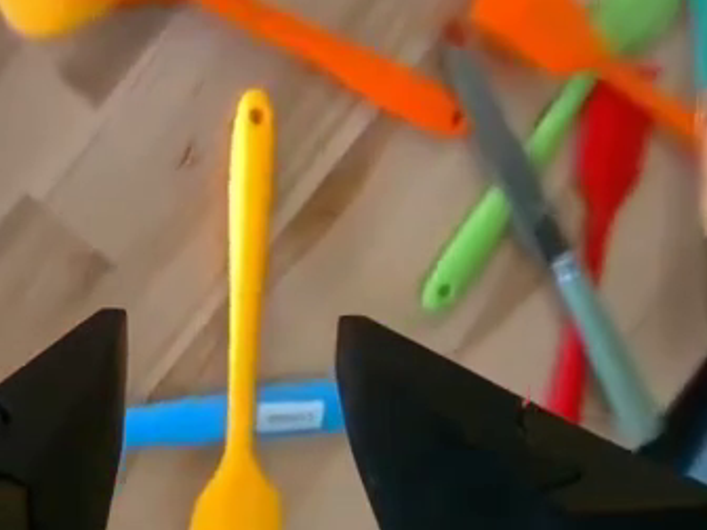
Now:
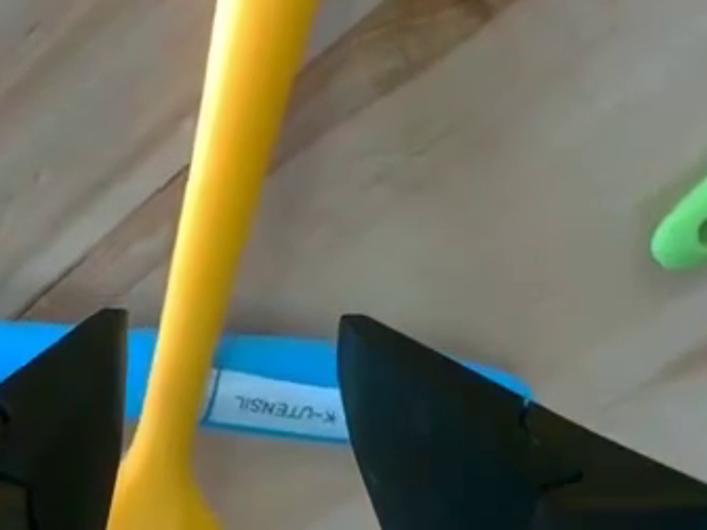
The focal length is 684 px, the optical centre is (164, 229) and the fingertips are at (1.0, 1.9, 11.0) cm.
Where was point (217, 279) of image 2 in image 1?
[251, 348]
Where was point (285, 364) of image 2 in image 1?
[286, 394]
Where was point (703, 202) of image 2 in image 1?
[436, 280]
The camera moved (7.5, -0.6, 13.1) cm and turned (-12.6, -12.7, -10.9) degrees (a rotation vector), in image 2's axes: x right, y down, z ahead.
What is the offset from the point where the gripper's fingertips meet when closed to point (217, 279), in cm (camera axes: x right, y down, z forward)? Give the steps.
Match in image 1: (251, 348)
Lens distortion: small
Without the rotation = (251, 348) rotated by (12.6, 12.7, 10.9) degrees = (398, 228)
Parallax in x = 398 - 217 = 181 px
Pixels from centre = 398 - 164 = 234 px
Depth = (focal length × move right - pixels from centre × move ahead) / parallax = (684 × 7.5 - 234 × 13.1) / 181 = (5130 - 3065.4) / 181 = 2064.6 / 181 = 11.4 cm
Right of the camera = (x - centre x) × depth / focal length = (217 - 164) × 11.4 / 684 = 0.9 cm
Down from the camera = (y - centre y) × depth / focal length = (279 - 229) × 11.4 / 684 = 0.8 cm
From the fingertips = (right, down, depth) - fingertips = (0.9, 0.8, 11.4) - (1.0, 1.9, 11.0) = (-0.1, -1.1, 0.4) cm
Would the fingertips close on that exact spot? maybe
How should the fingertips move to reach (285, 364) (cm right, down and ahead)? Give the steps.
Match in image 1: (286, 394)
Lens distortion: small
Without the rotation = (286, 394) rotated by (12.6, 12.7, 10.9) degrees = (423, 281)
Parallax in x = 423 - 285 = 138 px
Pixels from centre = 423 - 164 = 259 px
Depth = (focal length × move right - pixels from centre × move ahead) / parallax = (684 × 7.5 - 259 × 13.1) / 138 = (5130 - 3392.9) / 138 = 1737.1 / 138 = 12.6 cm
Right of the camera = (x - centre x) × depth / focal length = (285 - 164) × 12.6 / 684 = 2.2 cm
Down from the camera = (y - centre y) × depth / focal length = (364 - 229) × 12.6 / 684 = 2.5 cm
From the fingertips = (right, down, depth) - fingertips = (2.2, 2.5, 12.6) - (1.0, 1.9, 11.0) = (1.2, 0.6, 1.6) cm
Would the fingertips close on that exact spot? maybe
